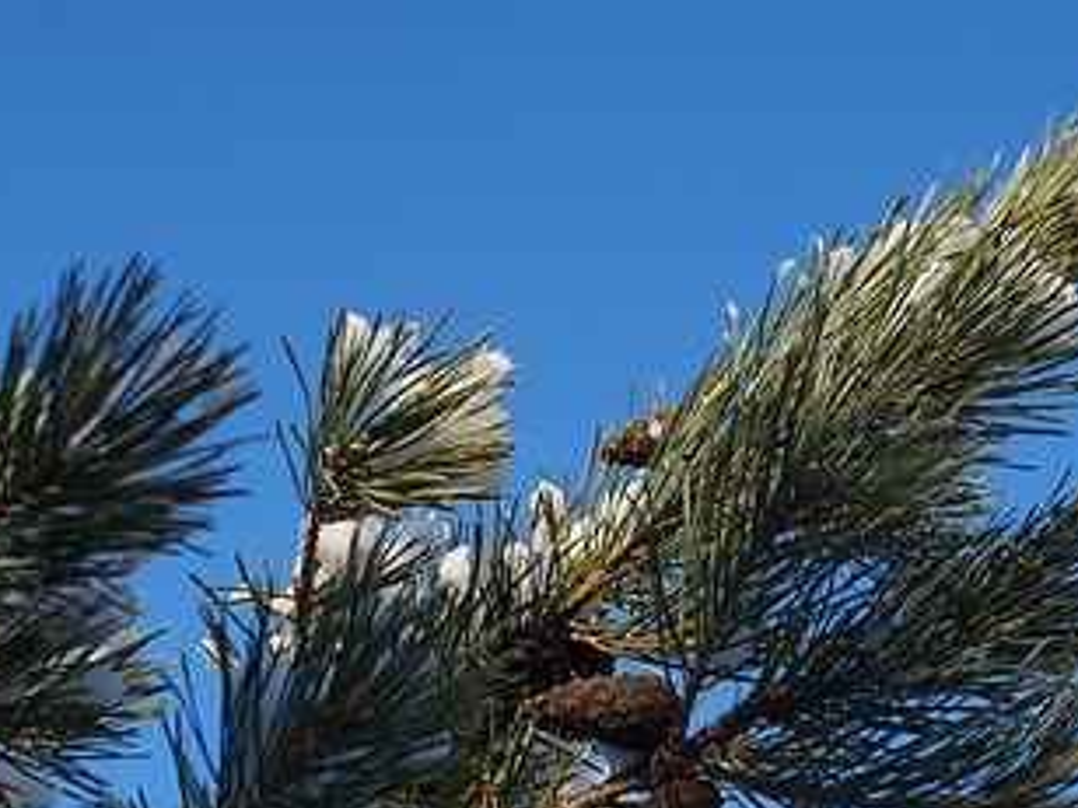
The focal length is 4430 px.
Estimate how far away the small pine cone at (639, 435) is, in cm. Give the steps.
Edges: (601, 460), (671, 411)
Actual size ≈ 2.6 cm
Size in the image = √((671 - 601)² + (460 - 411)²) = 85 px
Depth = focal length · actual size / size in the image = 4430 · 2.6 / 85 = 135.5 cm
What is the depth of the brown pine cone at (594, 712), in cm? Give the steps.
Edges: (528, 700), (681, 720)
Actual size ≈ 4.3 cm
Size in the image = √((681 - 528)² + (720 - 700)²) = 154 px
Depth = focal length · actual size / size in the image = 4430 · 4.3 / 154 = 123.7 cm
